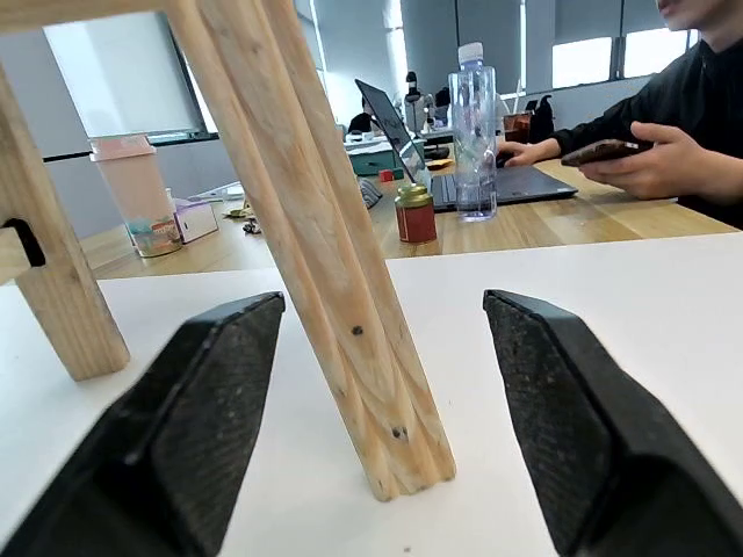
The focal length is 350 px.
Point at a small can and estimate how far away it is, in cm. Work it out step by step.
Position in the image: (413, 202)
Opposite edges: (412, 186), (419, 242)
Apparent size = sqrt((419 - 412)^2 + (242 - 186)^2) = 56 px
True size: about 7.6 cm
Depth = focal length * true size / apparent size = 350 * 7.6 / 56 = 47.5 cm
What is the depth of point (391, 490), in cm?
14.8
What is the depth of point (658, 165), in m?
0.492
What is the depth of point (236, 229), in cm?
71.6
